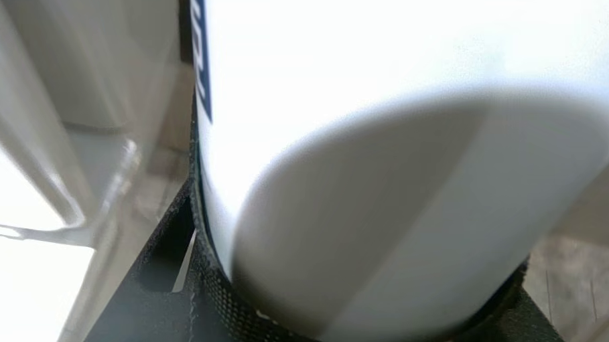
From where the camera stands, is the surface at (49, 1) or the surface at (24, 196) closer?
The surface at (49, 1).
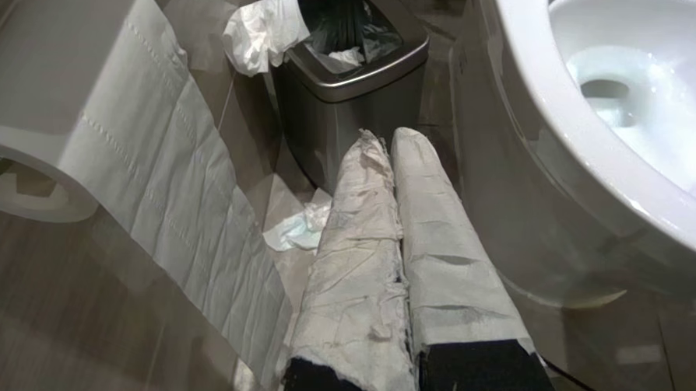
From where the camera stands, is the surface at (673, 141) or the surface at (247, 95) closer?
The surface at (673, 141).
